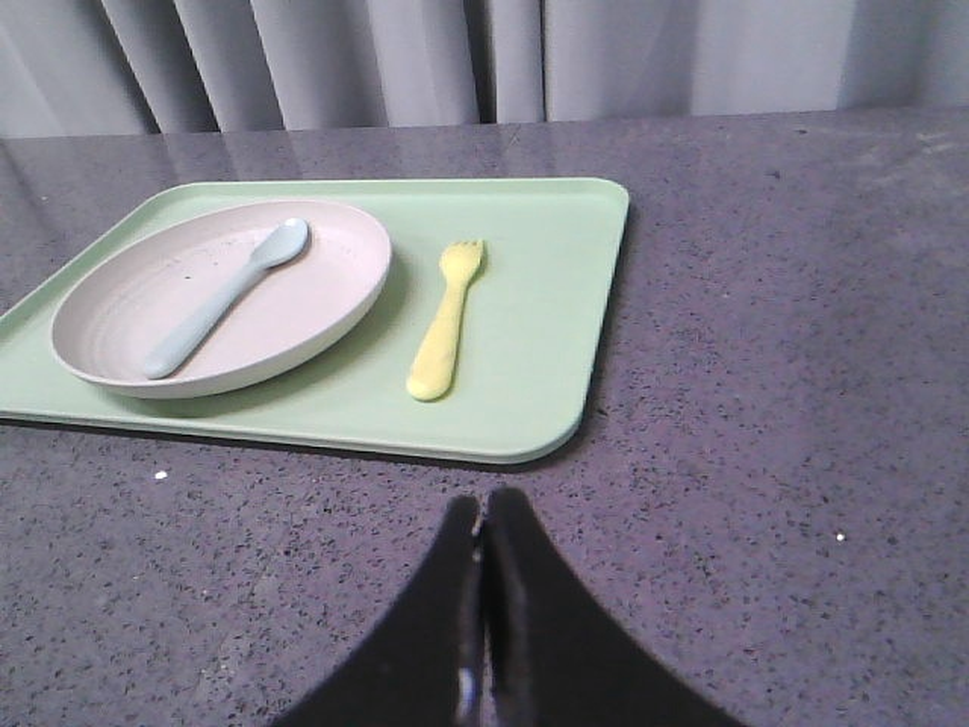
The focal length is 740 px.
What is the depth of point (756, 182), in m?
0.505
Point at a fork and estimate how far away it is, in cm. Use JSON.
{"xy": [432, 370], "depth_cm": 37.9}
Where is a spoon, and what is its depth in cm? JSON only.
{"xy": [283, 243], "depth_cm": 49.6}
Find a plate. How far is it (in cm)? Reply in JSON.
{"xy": [143, 291], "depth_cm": 48.0}
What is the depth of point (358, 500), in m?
0.328
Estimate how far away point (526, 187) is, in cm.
53.0
